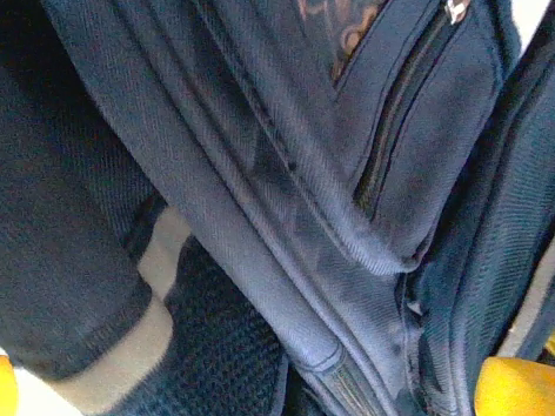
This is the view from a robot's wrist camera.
Q: Which one is more distant from the lens: the padded strap at (x=205, y=361) or the surface at (x=66, y=375)?
A: the padded strap at (x=205, y=361)
Q: Which one is more distant from the lens: the surface at (x=480, y=45) or the surface at (x=165, y=35)?
A: the surface at (x=480, y=45)
Q: Which one is more distant from the lens: the surface at (x=64, y=335) or the surface at (x=200, y=225)?
A: the surface at (x=200, y=225)
Q: Which one is more distant from the lens: the surface at (x=211, y=39) or the surface at (x=352, y=136)?
A: the surface at (x=352, y=136)
Q: Straight-line distance, the surface at (x=352, y=136) to the padded strap at (x=205, y=361)? Use cm.
A: I get 8.3 cm.
Q: How far is the surface at (x=165, y=35) located from the surface at (x=200, y=225)? Use cm.
A: Looks like 4.5 cm.
Q: how far is it the surface at (x=480, y=45) to the surface at (x=211, y=39)
Use cm.
A: Somewhere around 14.3 cm.
